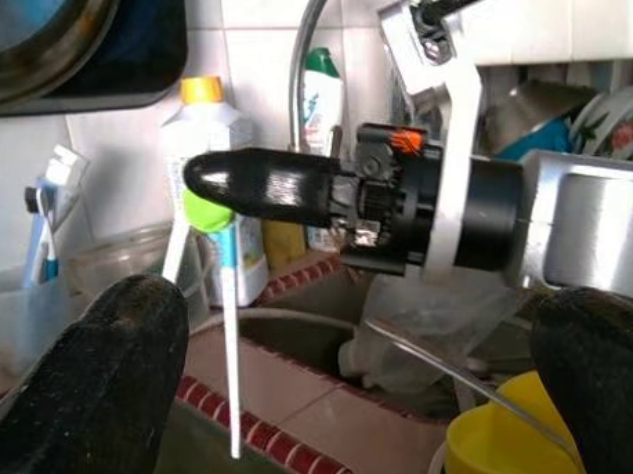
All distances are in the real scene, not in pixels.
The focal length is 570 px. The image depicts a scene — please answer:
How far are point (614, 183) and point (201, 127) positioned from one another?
0.385m

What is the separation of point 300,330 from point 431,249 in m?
0.408

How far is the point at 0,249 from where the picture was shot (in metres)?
0.478

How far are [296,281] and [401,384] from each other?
0.163m

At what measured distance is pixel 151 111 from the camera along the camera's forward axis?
55.9 cm

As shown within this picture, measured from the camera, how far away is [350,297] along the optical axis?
2.250ft

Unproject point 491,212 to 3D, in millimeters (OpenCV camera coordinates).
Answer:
(70, -10, 222)

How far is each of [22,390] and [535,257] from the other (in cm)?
19.7

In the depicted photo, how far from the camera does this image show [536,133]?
2.519 feet

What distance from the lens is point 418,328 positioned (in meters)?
0.620

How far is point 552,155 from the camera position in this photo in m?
0.217

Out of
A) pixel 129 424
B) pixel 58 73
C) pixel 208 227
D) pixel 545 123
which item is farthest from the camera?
pixel 545 123

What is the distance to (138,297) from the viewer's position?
0.087 metres

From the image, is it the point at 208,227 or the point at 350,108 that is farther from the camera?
the point at 350,108

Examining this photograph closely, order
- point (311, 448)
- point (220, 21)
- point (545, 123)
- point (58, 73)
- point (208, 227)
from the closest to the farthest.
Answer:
point (208, 227)
point (311, 448)
point (58, 73)
point (220, 21)
point (545, 123)

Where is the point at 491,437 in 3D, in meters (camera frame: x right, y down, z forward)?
(0.082, 0.094, 0.255)

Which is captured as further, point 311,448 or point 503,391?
point 311,448

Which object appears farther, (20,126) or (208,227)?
(20,126)

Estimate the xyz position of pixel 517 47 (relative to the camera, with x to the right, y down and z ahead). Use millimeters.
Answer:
(242, -227, 673)

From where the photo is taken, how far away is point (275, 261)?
662 mm

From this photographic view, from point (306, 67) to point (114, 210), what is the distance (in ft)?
0.902

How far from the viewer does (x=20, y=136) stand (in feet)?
1.567

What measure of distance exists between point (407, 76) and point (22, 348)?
1.289ft
